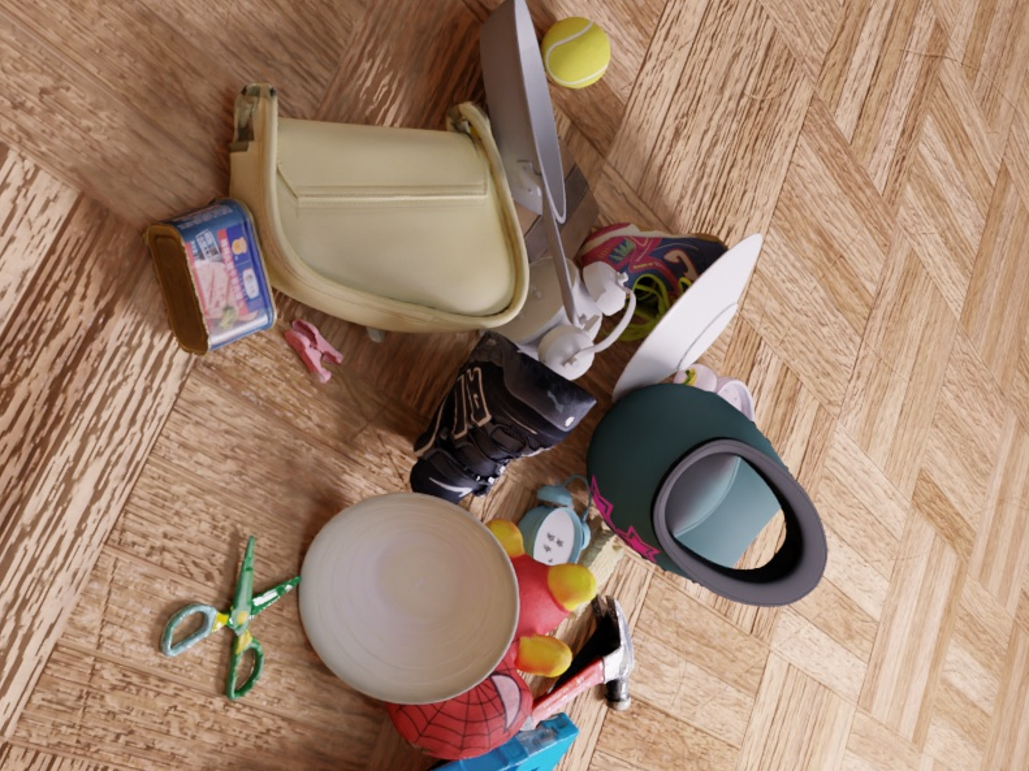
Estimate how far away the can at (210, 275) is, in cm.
83.2
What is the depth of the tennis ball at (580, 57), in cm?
111.8
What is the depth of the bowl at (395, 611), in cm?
96.7
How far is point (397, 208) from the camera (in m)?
0.867
